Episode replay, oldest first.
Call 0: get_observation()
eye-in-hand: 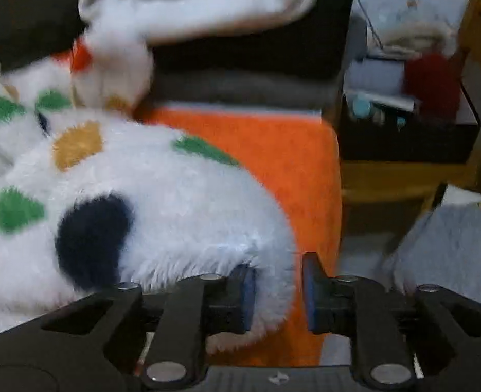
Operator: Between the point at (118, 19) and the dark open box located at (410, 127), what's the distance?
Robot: 56.7 centimetres
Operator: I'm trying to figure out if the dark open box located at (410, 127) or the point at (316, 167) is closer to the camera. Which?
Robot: The point at (316, 167)
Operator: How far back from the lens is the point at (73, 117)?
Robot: 27.7 centimetres
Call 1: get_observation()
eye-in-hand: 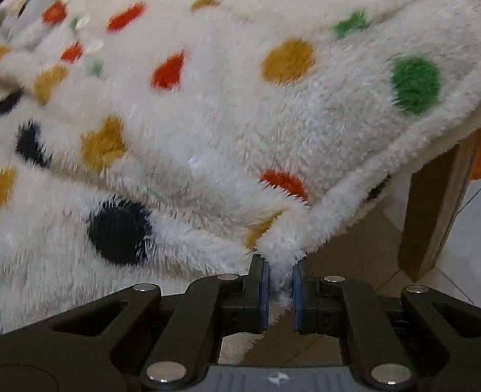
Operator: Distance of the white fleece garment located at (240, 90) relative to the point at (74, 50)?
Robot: 20.0 centimetres
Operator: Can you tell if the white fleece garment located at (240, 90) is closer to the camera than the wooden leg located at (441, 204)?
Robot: Yes
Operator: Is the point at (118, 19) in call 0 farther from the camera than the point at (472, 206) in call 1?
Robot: No
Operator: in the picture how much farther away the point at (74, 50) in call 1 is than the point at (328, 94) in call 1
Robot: 11.5 centimetres
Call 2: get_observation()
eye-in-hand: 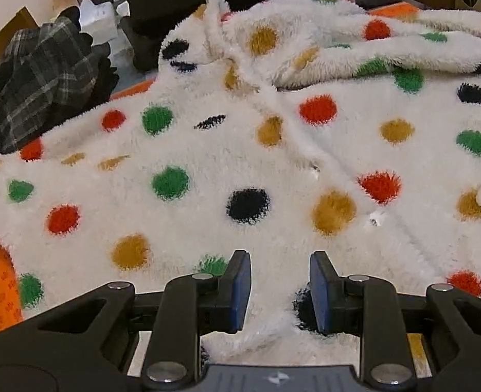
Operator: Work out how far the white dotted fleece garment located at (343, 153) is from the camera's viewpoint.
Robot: 34.4 centimetres
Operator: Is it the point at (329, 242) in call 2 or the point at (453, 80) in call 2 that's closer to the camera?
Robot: The point at (329, 242) in call 2
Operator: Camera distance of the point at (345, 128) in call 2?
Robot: 36.2 centimetres
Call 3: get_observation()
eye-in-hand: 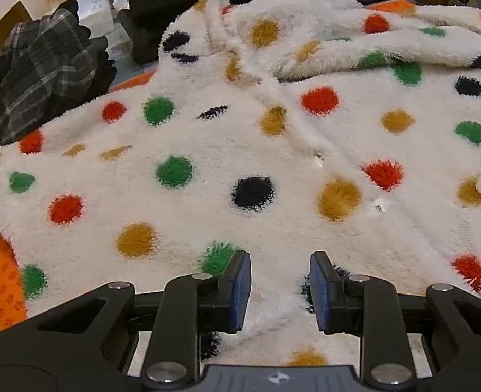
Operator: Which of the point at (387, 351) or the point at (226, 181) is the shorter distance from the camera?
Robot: The point at (387, 351)
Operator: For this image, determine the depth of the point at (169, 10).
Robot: 53.0 centimetres
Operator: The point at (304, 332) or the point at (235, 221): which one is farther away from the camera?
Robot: The point at (235, 221)
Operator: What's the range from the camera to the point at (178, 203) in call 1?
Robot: 18.7 centimetres
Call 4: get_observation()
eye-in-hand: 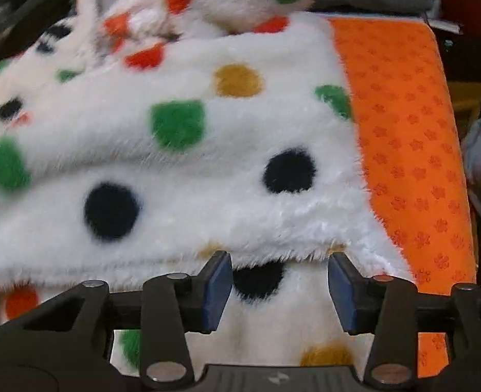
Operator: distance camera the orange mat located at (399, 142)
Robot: 29.6 centimetres
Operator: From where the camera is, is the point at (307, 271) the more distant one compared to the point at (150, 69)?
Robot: No
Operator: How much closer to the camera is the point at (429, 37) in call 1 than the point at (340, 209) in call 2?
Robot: 8.6 centimetres
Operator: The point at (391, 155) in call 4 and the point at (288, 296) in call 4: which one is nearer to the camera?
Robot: The point at (288, 296) in call 4
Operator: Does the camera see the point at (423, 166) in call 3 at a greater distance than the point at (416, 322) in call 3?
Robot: Yes
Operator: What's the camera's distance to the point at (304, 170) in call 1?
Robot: 19.5 centimetres
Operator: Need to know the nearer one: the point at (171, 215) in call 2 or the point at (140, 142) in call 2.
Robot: The point at (171, 215) in call 2
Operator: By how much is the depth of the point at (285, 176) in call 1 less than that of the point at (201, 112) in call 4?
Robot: 6.1 centimetres
